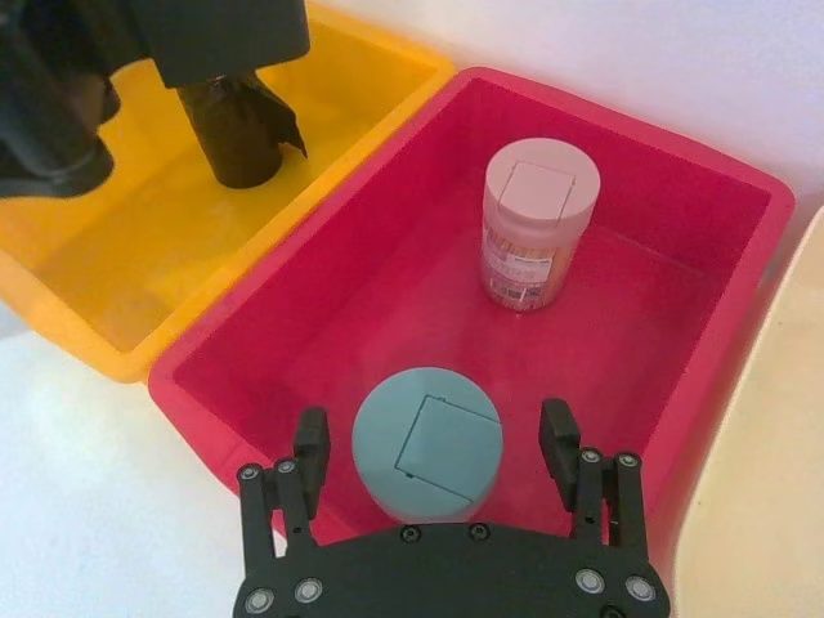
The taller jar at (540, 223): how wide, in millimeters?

47 mm

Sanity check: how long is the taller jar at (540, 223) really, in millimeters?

87 mm

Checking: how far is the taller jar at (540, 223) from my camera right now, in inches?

8.3 in

